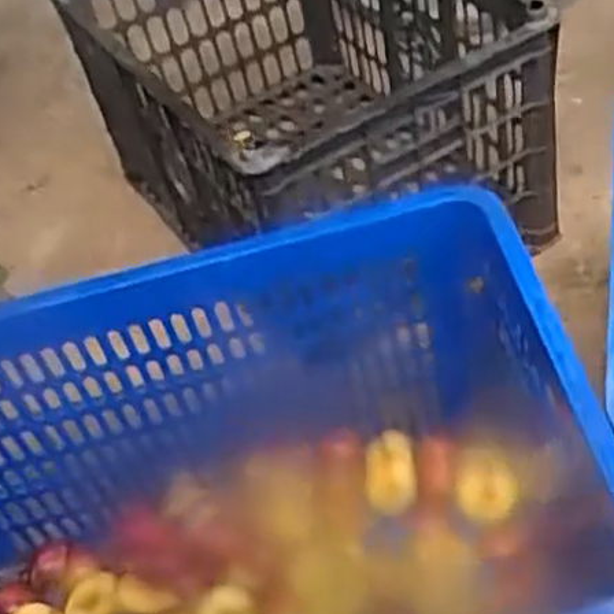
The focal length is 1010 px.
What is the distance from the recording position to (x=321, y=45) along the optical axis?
127.3 cm

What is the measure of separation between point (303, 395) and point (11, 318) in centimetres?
25.4

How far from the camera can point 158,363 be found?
79.6 cm

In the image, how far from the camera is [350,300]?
2.640 feet

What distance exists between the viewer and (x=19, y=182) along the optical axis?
1.320 meters

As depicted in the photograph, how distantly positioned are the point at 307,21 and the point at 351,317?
21.83 inches

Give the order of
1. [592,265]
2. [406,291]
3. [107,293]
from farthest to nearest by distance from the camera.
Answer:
[592,265], [406,291], [107,293]

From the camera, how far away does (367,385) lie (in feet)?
2.959

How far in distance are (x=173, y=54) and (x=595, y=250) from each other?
528mm

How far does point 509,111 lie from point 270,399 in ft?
1.224

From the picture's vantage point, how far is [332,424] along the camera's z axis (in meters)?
0.912

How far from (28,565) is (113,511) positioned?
0.303 ft

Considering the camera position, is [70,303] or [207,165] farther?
[207,165]

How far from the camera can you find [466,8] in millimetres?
1013

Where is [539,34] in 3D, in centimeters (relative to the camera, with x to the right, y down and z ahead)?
(21.0, -24.5, 91.4)

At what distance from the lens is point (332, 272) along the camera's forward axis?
768 millimetres

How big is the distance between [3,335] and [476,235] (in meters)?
0.344

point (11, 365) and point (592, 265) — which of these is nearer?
point (11, 365)

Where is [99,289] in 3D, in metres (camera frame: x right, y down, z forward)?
(-0.143, -0.011, 0.726)

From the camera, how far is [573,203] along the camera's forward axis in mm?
1159

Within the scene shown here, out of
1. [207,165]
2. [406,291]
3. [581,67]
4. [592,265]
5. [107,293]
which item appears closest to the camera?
[107,293]

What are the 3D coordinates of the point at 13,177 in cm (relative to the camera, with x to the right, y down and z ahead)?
(-36.7, -16.1, 133.7)
